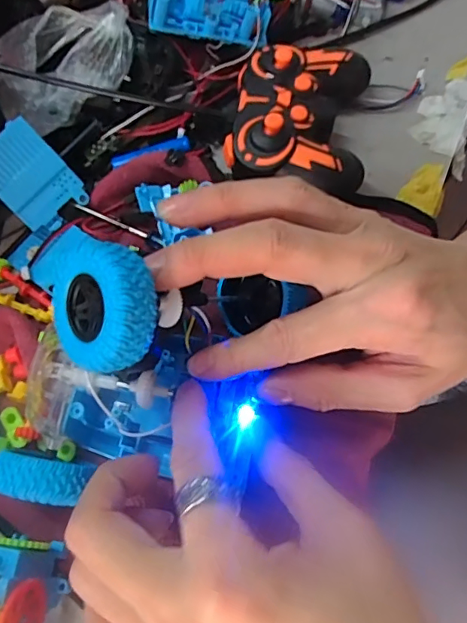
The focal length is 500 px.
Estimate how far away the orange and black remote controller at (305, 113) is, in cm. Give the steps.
Edges: (342, 49), (342, 199)
Actual span ≈ 8.7 cm
Apparent span = 199 - 49 = 150 px
Distance = focal length × actual span / apparent span = 500 × 8.7 / 150 = 29.0 cm
